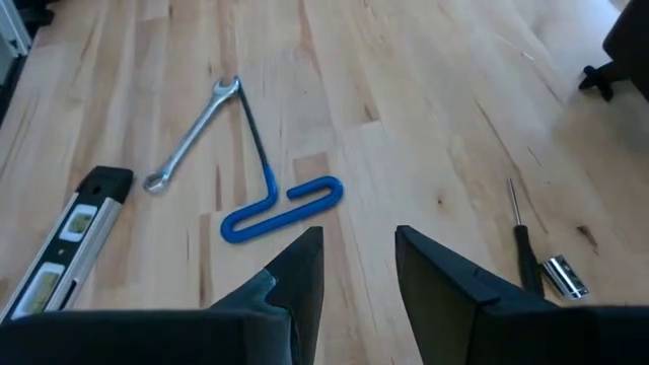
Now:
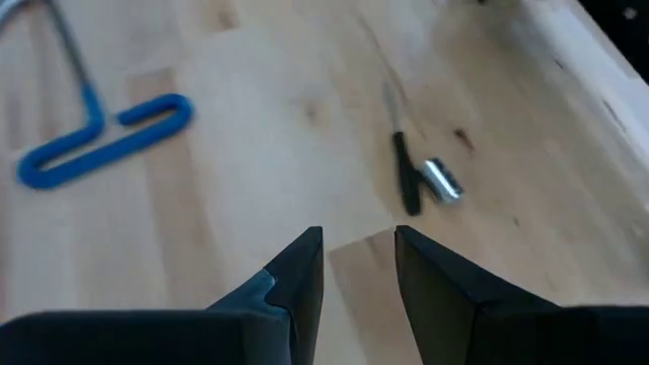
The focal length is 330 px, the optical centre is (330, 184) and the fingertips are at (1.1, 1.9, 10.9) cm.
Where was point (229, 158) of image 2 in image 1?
[371, 234]
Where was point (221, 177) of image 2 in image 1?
[364, 250]
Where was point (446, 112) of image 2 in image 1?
[568, 208]
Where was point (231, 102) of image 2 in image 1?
[373, 186]
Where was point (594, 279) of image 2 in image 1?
out of view
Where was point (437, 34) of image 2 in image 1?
[559, 131]
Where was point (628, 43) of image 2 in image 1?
out of view
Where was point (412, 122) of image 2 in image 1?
[534, 216]
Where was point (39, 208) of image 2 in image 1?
[232, 257]
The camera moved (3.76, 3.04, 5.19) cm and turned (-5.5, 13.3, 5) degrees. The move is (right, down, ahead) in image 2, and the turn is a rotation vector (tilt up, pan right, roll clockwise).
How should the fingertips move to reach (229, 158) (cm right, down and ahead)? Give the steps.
In image 1: (371, 234)
Lens distortion: small
With the camera's turn undone = (371, 234) rotated by (5.5, -13.3, -5) degrees = (297, 201)
Disparity in x = 297 - 229 = 68 px
Pixels from centre = 297 - 330 = -33 px
Depth = (focal length · move right - pixels from centre · move ahead) / disparity = (330 · 3.76 - (-33) · 5.19) / 68 = (1240.8 - (-171.27)) / 68 = 1412.07 / 68 = 20.8 cm
Right of the camera = (x - centre x) · depth / focal length = (229 - 330) · 20.8 / 330 = -6.4 cm
Down from the camera = (y - centre y) · depth / focal length = (158 - 184) · 20.8 / 330 = -1.6 cm
Offset = (right, down, depth) - fingertips = (-6.4, -1.6, 20.8) - (1.1, 1.9, 10.9) = (-7.5, -3.5, 9.9) cm
Between the fingers? no
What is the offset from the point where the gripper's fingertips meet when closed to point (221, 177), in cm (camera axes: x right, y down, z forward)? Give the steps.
In image 1: (364, 250)
Lens distortion: small
With the camera's turn undone = (364, 250) rotated by (5.5, -13.3, -5) degrees = (291, 218)
Disparity in x = 291 - 221 = 70 px
Pixels from centre = 291 - 330 = -39 px
Depth = (focal length · move right - pixels from centre · move ahead) / disparity = (330 · 3.76 - (-39) · 5.19) / 70 = (1240.8 - (-202.41)) / 70 = 1443.21 / 70 = 20.6 cm
Right of the camera = (x - centre x) · depth / focal length = (221 - 330) · 20.6 / 330 = -6.8 cm
Down from the camera = (y - centre y) · depth / focal length = (177 - 184) · 20.6 / 330 = -0.4 cm
Offset = (right, down, depth) - fingertips = (-6.8, -0.4, 20.6) - (1.1, 1.9, 10.9) = (-7.9, -2.3, 9.7) cm
Between the fingers? no
